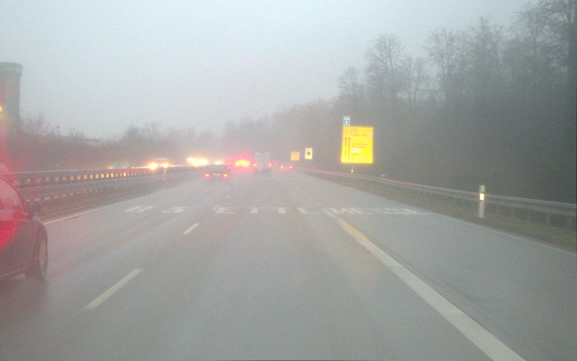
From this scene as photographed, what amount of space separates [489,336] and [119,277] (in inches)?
240

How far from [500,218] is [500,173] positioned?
1312 mm

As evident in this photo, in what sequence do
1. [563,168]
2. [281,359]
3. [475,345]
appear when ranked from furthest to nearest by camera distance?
[563,168]
[475,345]
[281,359]

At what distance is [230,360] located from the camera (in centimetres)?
801

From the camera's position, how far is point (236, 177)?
6874cm

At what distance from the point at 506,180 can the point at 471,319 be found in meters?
20.3

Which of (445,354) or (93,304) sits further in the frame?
(93,304)

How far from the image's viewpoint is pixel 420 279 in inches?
528

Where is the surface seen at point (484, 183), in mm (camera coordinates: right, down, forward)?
(5732, 188, 29749)

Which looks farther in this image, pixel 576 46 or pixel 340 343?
pixel 576 46

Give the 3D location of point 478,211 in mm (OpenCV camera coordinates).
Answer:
(5589, 990, 29990)

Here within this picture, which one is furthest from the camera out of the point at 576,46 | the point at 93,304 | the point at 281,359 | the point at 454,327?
the point at 576,46

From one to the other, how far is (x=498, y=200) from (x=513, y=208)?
465 millimetres

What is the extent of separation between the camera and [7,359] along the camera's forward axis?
788cm

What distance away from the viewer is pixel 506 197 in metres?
29.7

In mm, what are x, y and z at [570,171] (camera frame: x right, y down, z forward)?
(10878, -208, 39392)

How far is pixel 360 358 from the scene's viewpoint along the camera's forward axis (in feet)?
26.1

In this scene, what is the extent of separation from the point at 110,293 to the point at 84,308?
3.15ft

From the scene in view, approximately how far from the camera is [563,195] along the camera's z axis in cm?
3901

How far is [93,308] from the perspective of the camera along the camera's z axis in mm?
10916

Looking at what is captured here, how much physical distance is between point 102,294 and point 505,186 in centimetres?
1971

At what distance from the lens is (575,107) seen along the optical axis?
61626 mm
